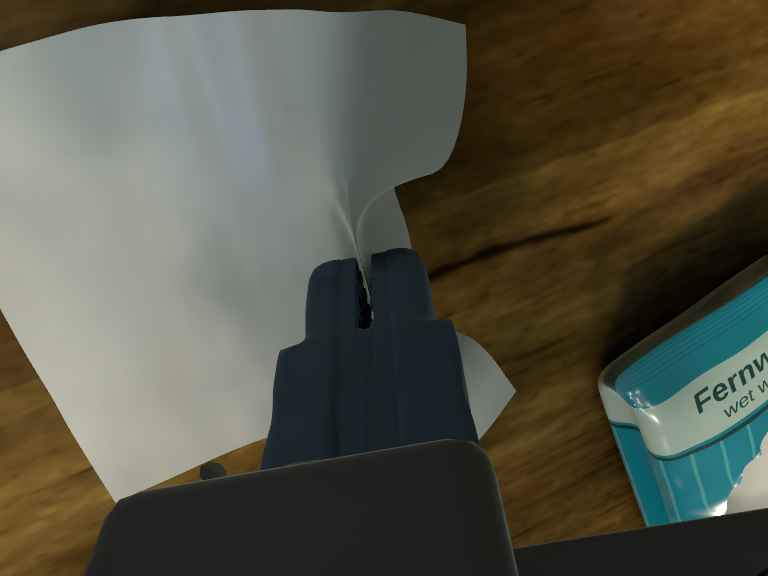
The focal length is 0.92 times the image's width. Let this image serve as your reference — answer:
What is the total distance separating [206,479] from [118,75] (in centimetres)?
13.1

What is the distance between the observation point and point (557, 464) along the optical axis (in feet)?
0.965

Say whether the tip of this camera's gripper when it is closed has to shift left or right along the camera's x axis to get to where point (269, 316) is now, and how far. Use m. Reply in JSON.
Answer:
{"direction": "left", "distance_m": 0.029}

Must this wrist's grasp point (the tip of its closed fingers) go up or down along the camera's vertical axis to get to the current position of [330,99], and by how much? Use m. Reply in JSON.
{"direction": "up", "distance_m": 0.040}

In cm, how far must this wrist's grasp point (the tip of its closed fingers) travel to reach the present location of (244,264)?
4.4

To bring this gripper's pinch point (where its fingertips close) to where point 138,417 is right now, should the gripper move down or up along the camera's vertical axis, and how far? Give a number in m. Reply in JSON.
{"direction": "down", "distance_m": 0.033}

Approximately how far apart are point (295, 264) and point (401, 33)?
6.4 cm

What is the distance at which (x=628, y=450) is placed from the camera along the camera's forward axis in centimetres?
29.2

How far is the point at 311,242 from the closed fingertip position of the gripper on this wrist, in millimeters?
24

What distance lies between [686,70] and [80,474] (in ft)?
0.740

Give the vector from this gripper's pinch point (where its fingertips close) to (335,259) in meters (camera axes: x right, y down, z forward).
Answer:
(-0.010, -0.011, 0.006)

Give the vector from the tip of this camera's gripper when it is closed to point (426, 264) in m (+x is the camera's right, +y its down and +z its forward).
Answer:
(0.015, -0.012, 0.065)

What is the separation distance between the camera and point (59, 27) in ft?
0.514

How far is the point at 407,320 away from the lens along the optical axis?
0.125 metres

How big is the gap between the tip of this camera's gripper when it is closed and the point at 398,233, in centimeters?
1.8

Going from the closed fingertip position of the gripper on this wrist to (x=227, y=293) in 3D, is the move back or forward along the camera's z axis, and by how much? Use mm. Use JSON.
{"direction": "forward", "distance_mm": 37}

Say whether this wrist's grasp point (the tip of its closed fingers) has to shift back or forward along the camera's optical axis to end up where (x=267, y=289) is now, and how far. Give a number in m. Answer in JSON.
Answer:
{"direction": "forward", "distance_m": 0.025}

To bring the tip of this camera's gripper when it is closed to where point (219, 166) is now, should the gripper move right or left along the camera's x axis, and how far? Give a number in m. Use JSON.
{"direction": "left", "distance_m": 0.037}

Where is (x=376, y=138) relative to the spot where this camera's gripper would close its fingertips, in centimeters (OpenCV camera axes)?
(0.0, -3.3, -2.3)

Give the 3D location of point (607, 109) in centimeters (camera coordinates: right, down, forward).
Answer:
(7.0, -5.6, 22.4)
